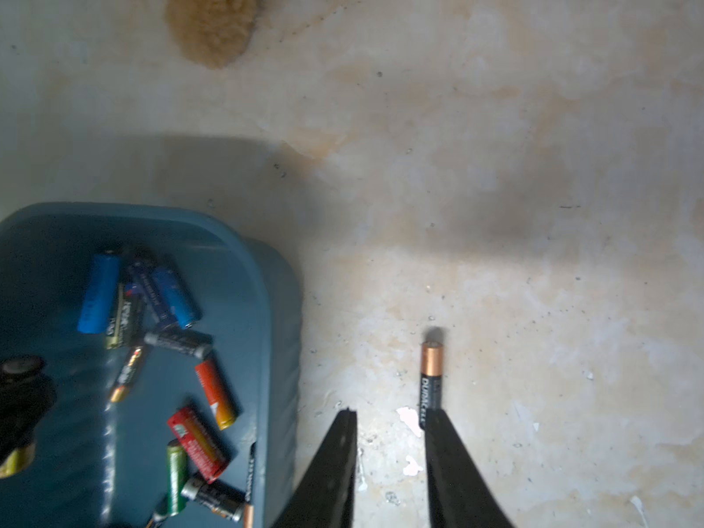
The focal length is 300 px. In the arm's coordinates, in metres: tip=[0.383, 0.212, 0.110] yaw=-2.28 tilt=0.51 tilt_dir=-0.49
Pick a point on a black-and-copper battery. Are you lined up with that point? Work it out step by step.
Black-and-copper battery: at (132, 365)
Going straight down, the gripper lands at: (401, 350)
Gap right in the image: about -0.183 m
Gap up in the image: about -0.015 m
Image right, in the arm's axes = (cos(yaw), sin(yaw)) = (cos(-2.28), sin(-2.28)) = (-0.651, -0.759)
Image up, in the arm's axes = (-sin(yaw), cos(yaw)) = (0.759, -0.651)
Move = gap right * image right + gap up * image up = -0.183 * (-0.651, -0.759) + (-0.015) * (0.759, -0.651) = (0.108, 0.149) m
Goal = tip + move = (0.383, 0.212) + (0.108, 0.149) = (0.491, 0.361) m
Distance to move = sqrt(0.108^2 + 0.149^2) = 0.184 m
Lined up (within 0.02 m)? 0.184 >= 0.02, so no
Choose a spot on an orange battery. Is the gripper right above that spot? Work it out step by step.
Orange battery: at (206, 369)
Going straight down, the gripper lands at: (401, 350)
Gap right in the image: about -0.129 m
Gap up in the image: about -0.015 m
Image right, in the arm's axes = (cos(yaw), sin(yaw)) = (cos(-2.28), sin(-2.28)) = (-0.651, -0.759)
Image up, in the arm's axes = (-sin(yaw), cos(yaw)) = (0.759, -0.651)
Move = gap right * image right + gap up * image up = -0.129 * (-0.651, -0.759) + (-0.015) * (0.759, -0.651) = (0.073, 0.108) m
Goal = tip + move = (0.383, 0.212) + (0.073, 0.108) = (0.456, 0.320) m
Distance to move = sqrt(0.073^2 + 0.108^2) = 0.130 m
Lined up (within 0.02 m)? 0.130 >= 0.02, so no
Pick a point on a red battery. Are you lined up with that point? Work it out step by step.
Red battery: at (203, 449)
Going straight down, the gripper lands at: (401, 350)
Gap right in the image: about -0.128 m
Gap up in the image: about -0.063 m
Image right, in the arm's axes = (cos(yaw), sin(yaw)) = (cos(-2.28), sin(-2.28)) = (-0.651, -0.759)
Image up, in the arm's axes = (-sin(yaw), cos(yaw)) = (0.759, -0.651)
Move = gap right * image right + gap up * image up = -0.128 * (-0.651, -0.759) + (-0.063) * (0.759, -0.651) = (0.036, 0.138) m
Goal = tip + move = (0.383, 0.212) + (0.036, 0.138) = (0.419, 0.350) m
Distance to move = sqrt(0.036^2 + 0.138^2) = 0.143 m
Lined up (within 0.02 m)? 0.143 >= 0.02, so no
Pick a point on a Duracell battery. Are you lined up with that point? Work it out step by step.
Duracell battery: at (431, 349)
Going straight down, the gripper lands at: (401, 350)
Gap right in the image: about 0.019 m
Gap up in the image: about 0.004 m
Image right, in the arm's axes = (cos(yaw), sin(yaw)) = (cos(-2.28), sin(-2.28)) = (-0.651, -0.759)
Image up, in the arm's axes = (-sin(yaw), cos(yaw)) = (0.759, -0.651)
Move = gap right * image right + gap up * image up = 0.019 * (-0.651, -0.759) + 0.004 * (0.759, -0.651) = (-0.009, -0.017) m
Goal = tip + move = (0.383, 0.212) + (-0.009, -0.017) = (0.374, 0.195) m
Distance to move = sqrt((-0.009)^2 + (-0.017)^2) = 0.019 m
Lined up (within 0.02 m)? 0.019 < 0.02, so yes
